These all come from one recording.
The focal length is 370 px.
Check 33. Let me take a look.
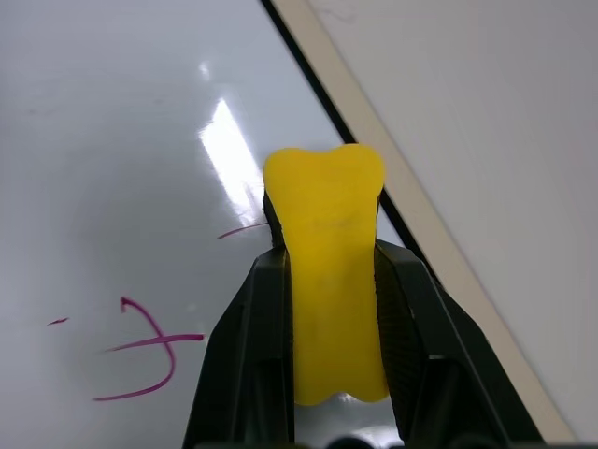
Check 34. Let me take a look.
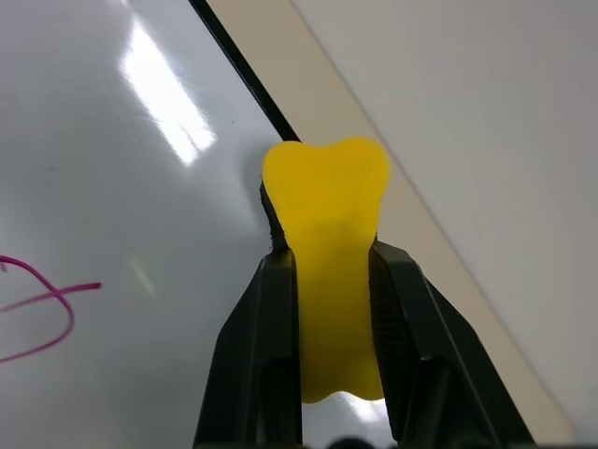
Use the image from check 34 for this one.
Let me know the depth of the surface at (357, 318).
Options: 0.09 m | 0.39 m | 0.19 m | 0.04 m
0.09 m
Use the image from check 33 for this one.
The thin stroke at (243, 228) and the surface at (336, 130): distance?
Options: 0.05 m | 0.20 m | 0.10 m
0.05 m
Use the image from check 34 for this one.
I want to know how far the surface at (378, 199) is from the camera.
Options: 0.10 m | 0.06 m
0.10 m
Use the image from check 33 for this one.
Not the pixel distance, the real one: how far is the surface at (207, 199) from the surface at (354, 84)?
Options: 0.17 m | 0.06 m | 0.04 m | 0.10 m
0.06 m
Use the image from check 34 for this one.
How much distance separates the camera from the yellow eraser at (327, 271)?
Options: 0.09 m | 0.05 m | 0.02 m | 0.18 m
0.09 m
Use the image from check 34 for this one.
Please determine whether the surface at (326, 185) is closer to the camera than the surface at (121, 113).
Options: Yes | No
Yes
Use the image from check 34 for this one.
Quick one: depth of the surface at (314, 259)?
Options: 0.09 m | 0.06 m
0.09 m
